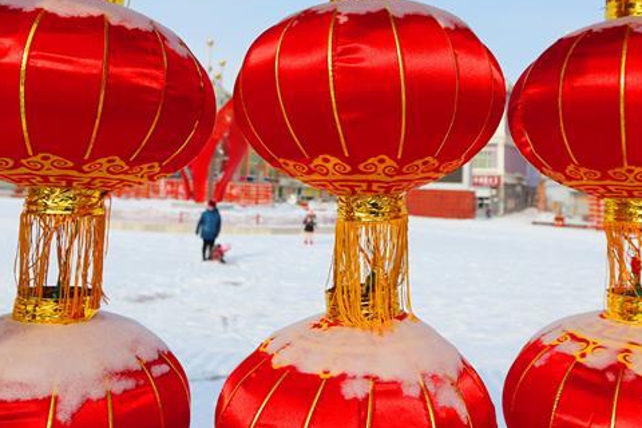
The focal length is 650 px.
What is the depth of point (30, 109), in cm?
70.7
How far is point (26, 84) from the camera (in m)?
0.704
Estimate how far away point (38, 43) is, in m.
0.714
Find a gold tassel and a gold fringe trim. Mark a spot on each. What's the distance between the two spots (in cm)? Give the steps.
Gold tassel: at (60, 254), depth ≈ 82.7 cm
Gold fringe trim: at (369, 261), depth ≈ 85.9 cm
Gap in the image plane ≈ 39.3 cm
Depth gap = 85.9 - 82.7 = 3.2 cm
Distance = sqrt(gap in the image plane^2 + depth gap^2) = sqrt(39.3^2 + 3.2^2) = 39.4 cm
